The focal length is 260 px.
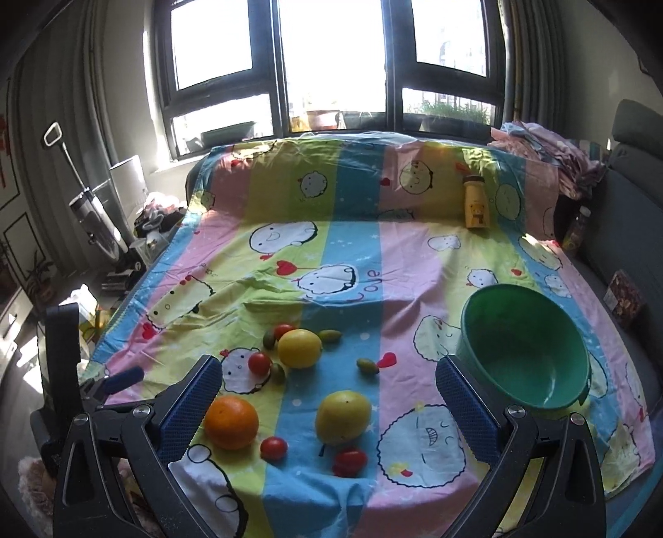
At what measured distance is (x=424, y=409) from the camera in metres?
0.248

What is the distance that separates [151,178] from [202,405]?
1.503 meters

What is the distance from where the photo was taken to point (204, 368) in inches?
3.74

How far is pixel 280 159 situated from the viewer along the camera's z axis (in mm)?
645

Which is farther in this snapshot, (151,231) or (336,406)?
(151,231)

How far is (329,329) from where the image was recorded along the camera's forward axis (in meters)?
0.363

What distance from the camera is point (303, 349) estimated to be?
30.8cm

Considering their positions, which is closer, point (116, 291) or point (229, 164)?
point (229, 164)

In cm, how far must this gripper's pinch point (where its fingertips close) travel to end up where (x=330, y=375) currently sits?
20.9

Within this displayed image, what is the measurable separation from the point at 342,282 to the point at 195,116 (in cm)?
134.2

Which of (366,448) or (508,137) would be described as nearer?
(366,448)

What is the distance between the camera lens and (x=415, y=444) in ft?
0.735

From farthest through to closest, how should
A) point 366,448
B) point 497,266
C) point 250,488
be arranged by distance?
point 497,266
point 366,448
point 250,488

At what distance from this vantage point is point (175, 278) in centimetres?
48.7

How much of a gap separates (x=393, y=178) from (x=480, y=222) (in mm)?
252

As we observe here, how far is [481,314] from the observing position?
13.08 inches

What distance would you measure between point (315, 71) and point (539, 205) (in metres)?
1.166

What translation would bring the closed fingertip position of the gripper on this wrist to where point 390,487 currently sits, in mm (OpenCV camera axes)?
(59, 164, 57)

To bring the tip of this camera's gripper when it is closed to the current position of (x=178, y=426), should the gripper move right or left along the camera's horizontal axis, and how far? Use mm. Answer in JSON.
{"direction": "left", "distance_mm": 54}

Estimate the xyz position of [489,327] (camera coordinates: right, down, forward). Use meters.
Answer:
(0.248, 0.069, 0.337)

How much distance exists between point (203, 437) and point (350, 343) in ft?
0.774

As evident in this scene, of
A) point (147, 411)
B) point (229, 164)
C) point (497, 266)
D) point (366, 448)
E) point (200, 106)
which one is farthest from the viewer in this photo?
point (200, 106)

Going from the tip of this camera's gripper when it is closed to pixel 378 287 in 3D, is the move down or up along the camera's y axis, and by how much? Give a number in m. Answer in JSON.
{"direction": "up", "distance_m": 0.029}

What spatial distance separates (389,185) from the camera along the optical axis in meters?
0.620

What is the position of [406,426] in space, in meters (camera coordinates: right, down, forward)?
(0.086, 0.162, 0.246)

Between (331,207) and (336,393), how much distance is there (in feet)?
1.741

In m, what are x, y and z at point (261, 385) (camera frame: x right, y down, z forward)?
(-0.090, 0.136, 0.312)
